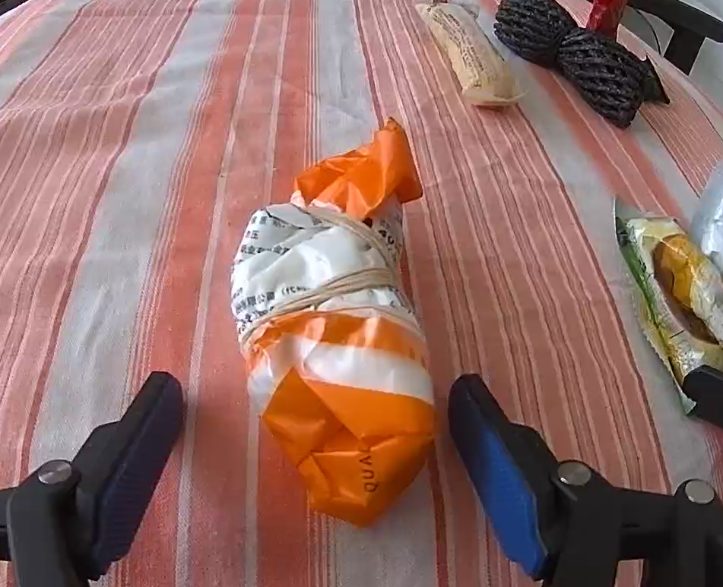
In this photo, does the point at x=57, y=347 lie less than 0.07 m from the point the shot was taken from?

no

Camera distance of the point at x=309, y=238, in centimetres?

10.7 cm

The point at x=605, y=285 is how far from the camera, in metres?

0.164 m

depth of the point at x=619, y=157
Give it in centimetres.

21.9 cm

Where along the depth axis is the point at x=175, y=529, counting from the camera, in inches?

3.8 in

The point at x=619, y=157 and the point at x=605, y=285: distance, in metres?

0.100 m

